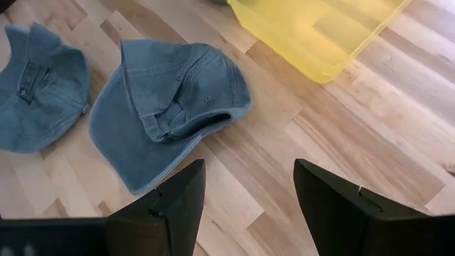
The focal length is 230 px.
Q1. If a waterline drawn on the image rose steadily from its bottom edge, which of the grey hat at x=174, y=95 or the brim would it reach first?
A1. the brim

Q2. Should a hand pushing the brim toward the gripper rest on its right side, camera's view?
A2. no

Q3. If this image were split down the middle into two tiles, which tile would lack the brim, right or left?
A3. right

